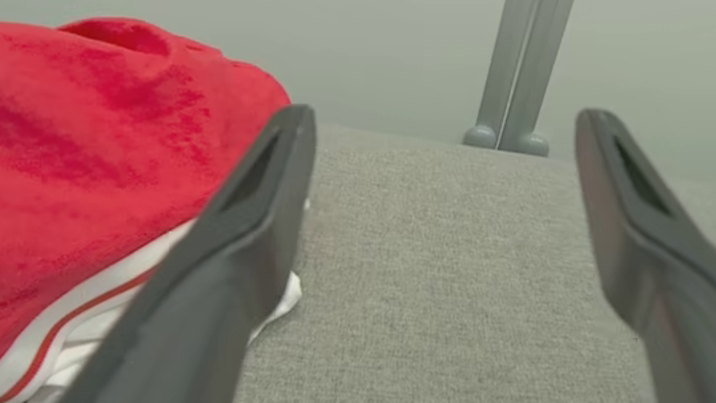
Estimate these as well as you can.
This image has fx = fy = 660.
Is the camera more than 100 centimetres away from the spot at x=506, y=210? No.
Is the camera more than 90 centimetres away from the spot at x=425, y=178? No.
Is the camera more than 40 centimetres away from the spot at x=189, y=63? No.
Is the camera more than 30 centimetres away from the spot at x=490, y=256? Yes.
Is the camera more than 40 centimetres away from the spot at x=63, y=351? No.
